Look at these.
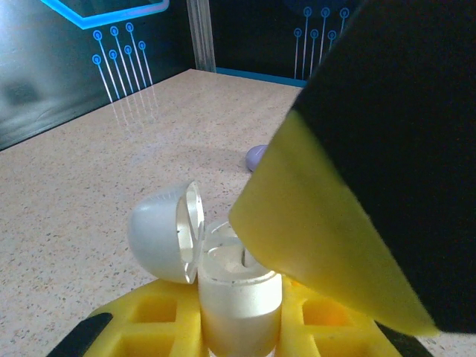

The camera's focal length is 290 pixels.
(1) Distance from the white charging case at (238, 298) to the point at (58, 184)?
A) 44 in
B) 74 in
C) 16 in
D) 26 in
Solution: C
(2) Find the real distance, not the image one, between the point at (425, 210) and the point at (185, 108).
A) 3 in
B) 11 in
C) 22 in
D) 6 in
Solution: C
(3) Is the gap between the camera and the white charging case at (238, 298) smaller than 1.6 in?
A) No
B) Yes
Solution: A
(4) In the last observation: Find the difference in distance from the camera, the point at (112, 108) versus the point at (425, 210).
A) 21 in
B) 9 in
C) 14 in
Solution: A
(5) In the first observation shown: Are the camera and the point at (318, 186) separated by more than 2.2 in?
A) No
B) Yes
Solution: A
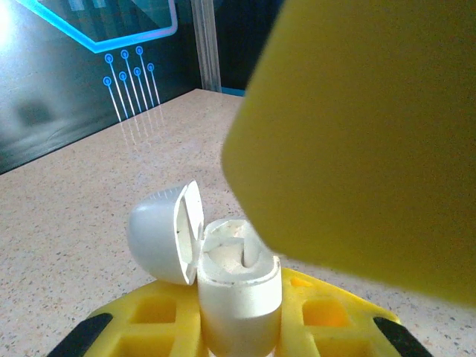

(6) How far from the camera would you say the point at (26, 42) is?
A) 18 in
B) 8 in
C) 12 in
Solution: A
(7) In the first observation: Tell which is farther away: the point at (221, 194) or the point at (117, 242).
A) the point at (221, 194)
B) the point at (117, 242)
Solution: A
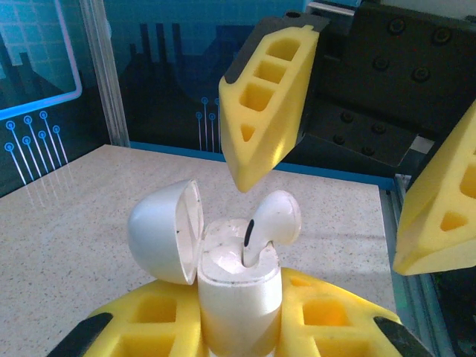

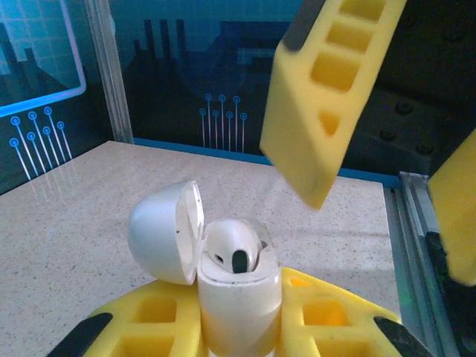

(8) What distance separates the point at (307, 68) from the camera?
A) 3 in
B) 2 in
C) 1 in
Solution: A
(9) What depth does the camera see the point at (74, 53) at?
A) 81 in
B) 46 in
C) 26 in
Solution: C
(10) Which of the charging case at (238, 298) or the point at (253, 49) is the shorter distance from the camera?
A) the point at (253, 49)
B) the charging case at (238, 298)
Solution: B
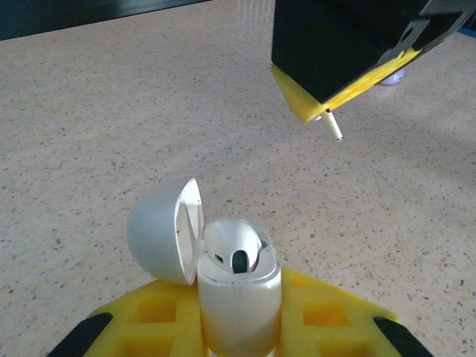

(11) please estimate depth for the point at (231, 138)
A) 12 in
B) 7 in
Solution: A
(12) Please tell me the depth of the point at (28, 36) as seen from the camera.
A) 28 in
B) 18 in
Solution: B
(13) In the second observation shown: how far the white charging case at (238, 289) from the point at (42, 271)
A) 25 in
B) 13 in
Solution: B
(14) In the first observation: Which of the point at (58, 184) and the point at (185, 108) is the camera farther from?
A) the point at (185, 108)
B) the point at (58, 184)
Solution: A
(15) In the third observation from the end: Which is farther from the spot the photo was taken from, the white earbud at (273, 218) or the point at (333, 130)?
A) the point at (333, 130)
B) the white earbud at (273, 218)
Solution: A
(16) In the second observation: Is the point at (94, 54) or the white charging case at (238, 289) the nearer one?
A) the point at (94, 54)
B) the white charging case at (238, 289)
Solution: B
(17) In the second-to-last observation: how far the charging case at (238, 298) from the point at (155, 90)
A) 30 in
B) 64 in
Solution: A
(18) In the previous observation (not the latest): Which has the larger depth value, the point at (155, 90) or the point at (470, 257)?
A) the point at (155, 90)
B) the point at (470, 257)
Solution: A
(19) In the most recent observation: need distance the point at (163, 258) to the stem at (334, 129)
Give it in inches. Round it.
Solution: 5 in
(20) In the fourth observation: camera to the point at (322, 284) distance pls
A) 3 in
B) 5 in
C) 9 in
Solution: A
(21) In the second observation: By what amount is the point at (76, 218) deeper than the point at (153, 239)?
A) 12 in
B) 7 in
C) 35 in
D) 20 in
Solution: A
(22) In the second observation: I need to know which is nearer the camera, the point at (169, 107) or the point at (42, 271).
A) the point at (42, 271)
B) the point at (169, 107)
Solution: A
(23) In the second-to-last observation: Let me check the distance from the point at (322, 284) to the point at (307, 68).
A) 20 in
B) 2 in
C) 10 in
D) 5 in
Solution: B
